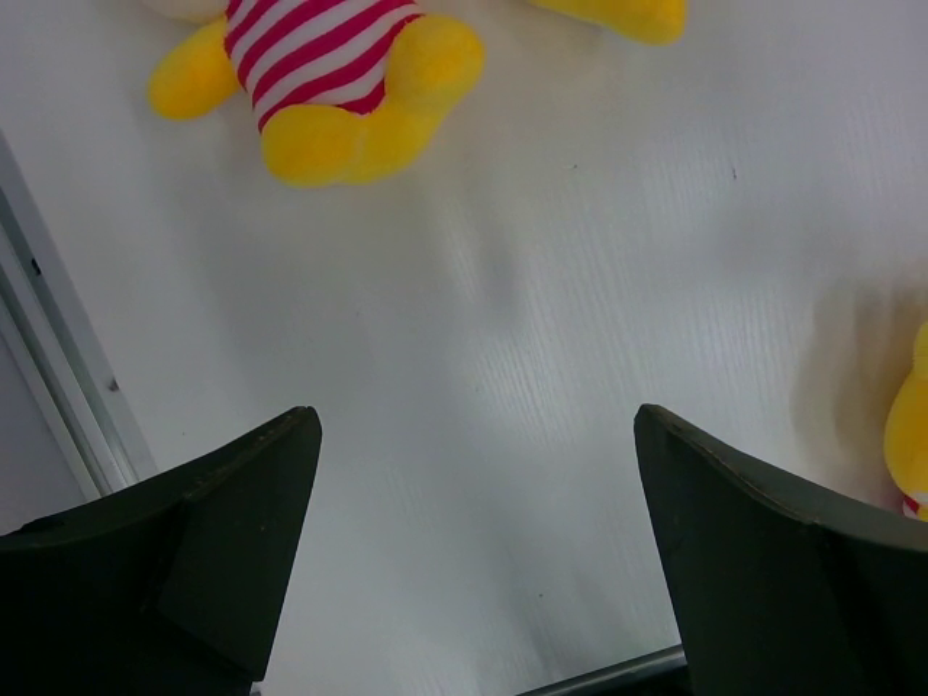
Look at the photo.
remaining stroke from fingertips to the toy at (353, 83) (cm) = 14
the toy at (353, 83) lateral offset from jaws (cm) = 5 to the left
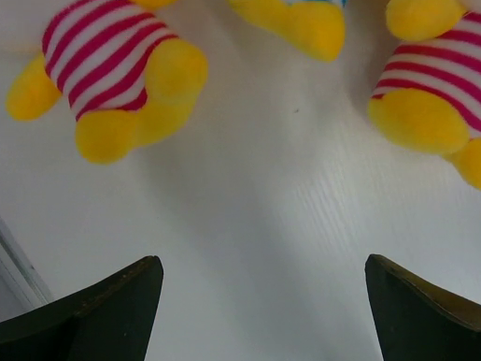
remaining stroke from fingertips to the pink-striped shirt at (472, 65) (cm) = 11
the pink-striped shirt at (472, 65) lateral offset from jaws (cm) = 11 to the right
